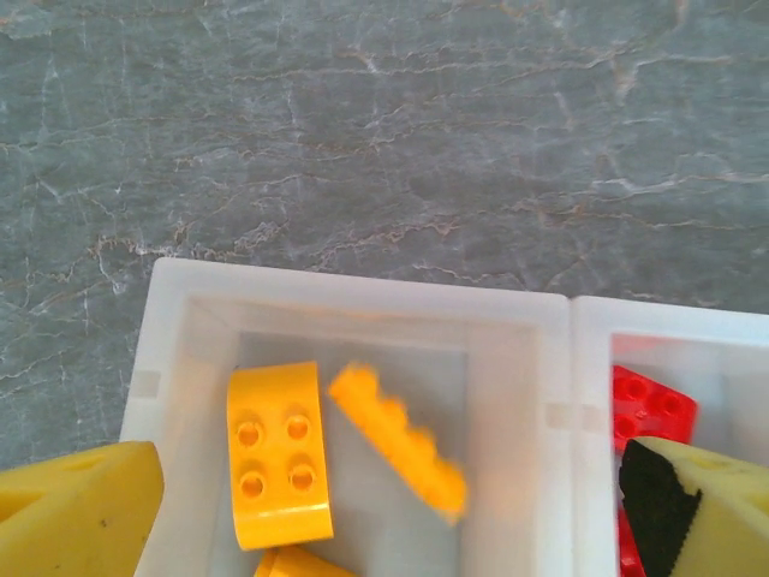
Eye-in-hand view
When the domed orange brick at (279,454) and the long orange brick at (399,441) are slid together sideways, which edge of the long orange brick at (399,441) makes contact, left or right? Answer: left
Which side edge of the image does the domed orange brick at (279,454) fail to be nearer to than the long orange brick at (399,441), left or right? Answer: right
